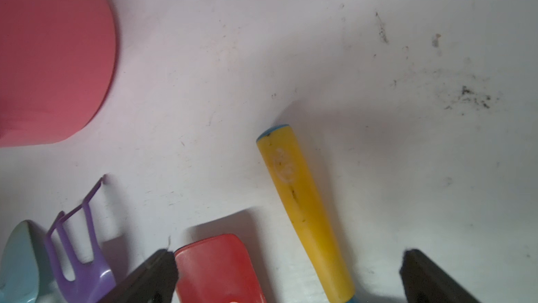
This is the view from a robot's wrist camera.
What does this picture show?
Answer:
A scuffed white surface holds a yellow stick-like object with blue ends, a purple fork-like item, a red object and part of a round red item, with dark gripper tips at the bottom edge.
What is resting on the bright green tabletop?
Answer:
The surface is white, not green.
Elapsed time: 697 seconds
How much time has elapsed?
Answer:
697 seconds
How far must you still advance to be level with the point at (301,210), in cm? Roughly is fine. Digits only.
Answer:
4
